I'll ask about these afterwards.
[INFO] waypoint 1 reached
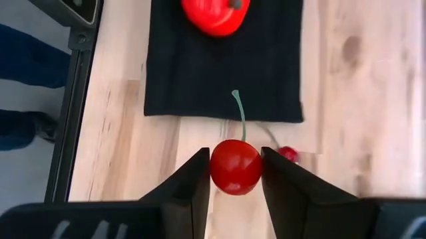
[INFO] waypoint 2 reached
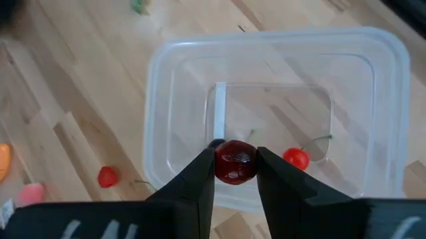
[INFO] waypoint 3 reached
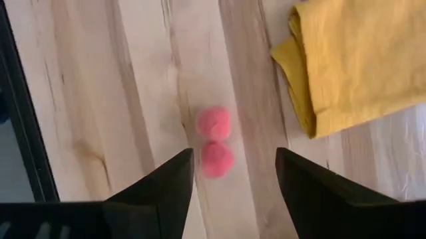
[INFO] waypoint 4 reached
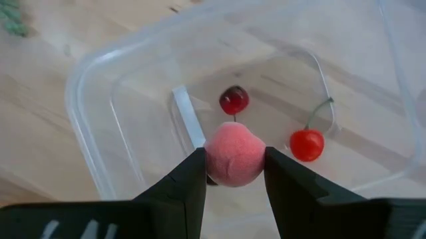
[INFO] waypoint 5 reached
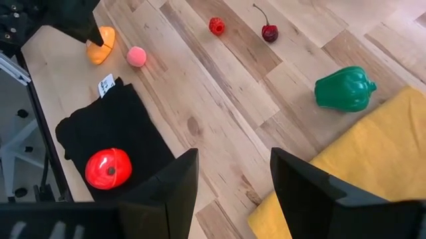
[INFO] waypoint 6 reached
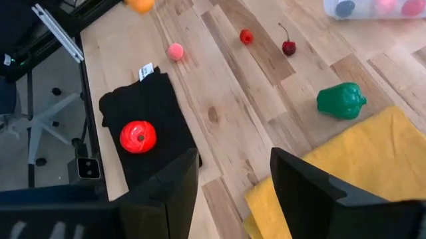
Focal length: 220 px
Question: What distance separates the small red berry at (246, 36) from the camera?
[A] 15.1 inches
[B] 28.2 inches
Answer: [A] 15.1 inches

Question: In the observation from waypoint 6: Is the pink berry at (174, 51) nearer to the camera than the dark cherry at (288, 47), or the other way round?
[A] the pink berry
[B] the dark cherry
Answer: [B] the dark cherry

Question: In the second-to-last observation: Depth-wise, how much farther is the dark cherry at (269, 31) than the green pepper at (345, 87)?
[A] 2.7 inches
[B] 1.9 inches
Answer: [A] 2.7 inches

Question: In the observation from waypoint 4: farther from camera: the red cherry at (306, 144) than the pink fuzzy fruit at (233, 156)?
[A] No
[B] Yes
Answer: [B] Yes

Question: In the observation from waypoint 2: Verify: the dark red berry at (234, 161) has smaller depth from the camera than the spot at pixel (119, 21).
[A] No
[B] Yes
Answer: [B] Yes

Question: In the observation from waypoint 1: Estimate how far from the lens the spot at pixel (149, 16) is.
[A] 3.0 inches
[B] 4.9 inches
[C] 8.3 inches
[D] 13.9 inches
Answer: [C] 8.3 inches

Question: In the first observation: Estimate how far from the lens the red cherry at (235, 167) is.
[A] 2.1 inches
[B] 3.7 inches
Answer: [B] 3.7 inches

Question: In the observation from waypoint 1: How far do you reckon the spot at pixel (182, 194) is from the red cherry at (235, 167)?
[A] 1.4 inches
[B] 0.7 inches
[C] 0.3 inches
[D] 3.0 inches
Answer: [A] 1.4 inches

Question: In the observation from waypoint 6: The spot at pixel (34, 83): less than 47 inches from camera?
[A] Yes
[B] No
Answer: [B] No

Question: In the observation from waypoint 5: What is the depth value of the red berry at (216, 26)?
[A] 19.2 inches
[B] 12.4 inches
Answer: [B] 12.4 inches

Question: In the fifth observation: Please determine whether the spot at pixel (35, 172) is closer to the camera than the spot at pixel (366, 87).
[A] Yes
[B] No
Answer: [B] No

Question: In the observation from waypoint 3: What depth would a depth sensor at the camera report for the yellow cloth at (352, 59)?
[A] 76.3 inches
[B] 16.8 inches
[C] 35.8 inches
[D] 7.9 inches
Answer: [D] 7.9 inches

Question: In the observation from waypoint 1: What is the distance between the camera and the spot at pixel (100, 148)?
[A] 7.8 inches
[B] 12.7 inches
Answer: [A] 7.8 inches

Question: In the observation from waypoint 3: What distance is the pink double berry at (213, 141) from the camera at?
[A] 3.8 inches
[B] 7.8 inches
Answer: [B] 7.8 inches

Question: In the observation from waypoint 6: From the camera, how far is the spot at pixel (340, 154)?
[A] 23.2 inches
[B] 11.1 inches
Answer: [B] 11.1 inches

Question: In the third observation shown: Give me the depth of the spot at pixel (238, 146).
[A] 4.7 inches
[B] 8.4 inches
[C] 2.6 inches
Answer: [B] 8.4 inches

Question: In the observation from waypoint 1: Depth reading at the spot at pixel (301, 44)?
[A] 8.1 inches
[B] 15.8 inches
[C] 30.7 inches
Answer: [A] 8.1 inches

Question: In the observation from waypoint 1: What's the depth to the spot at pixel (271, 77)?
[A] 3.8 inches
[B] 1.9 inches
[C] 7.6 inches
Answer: [C] 7.6 inches

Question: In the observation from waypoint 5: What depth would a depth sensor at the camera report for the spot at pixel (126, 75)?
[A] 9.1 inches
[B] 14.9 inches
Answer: [B] 14.9 inches

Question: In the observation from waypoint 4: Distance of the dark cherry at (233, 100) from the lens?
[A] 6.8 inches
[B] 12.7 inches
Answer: [A] 6.8 inches

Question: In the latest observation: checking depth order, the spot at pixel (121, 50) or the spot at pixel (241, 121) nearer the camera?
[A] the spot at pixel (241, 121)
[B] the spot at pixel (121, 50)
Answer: [A] the spot at pixel (241, 121)

